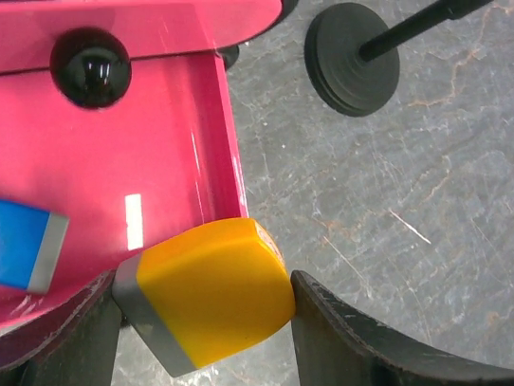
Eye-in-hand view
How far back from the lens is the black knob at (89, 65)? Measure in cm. 14.8 centimeters
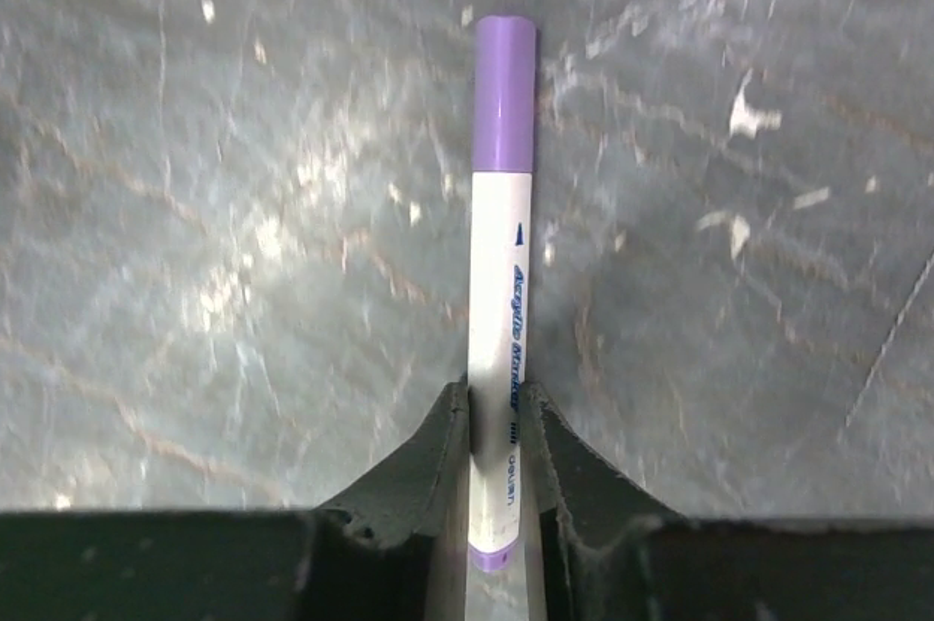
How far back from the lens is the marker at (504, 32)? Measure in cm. 12.9 centimeters
